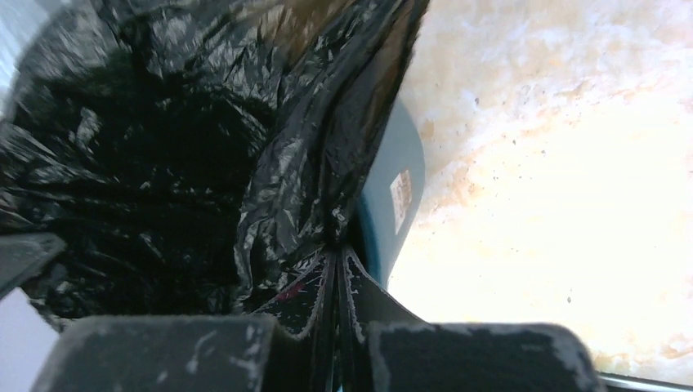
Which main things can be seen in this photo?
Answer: Black plastic bag, pale blue-grey container, gripper, stained pale surface
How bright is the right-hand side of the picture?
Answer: Very bright, partly overexposed
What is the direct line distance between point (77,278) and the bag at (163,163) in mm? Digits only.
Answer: 98
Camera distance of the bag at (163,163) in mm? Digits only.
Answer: 261
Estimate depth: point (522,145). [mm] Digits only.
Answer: 357
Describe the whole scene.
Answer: A crumpled, shiny black plastic bag lies over a pale blue-grey container with a curved side. The dark fingers of a gripper reach in from the bottom edge. To the right is a pale surface with brownish stains.
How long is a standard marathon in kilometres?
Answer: About 42.2 km
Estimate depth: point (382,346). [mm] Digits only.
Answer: 32
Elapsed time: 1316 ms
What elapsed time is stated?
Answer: 1316 ms
